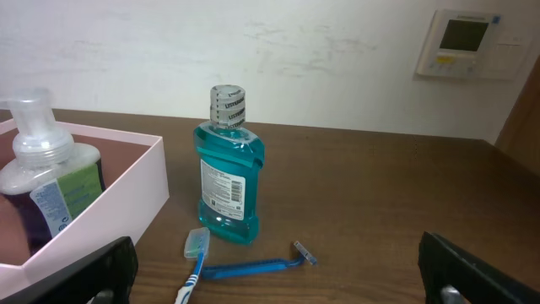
In the camera image, if the gripper moves a little to the left, is it moving away from or toward the toothbrush at <197, 241>?
=> toward
To crop the blue razor at <213, 273> out of the photo while keeping the mouthwash at <229, 148>, which edge should you trim from: top or bottom?
=> bottom
If detections are sorted by top-left-origin y in descending order, which comes first, the blue razor at <213, 273> or the mouthwash at <229, 148>?
=> the blue razor
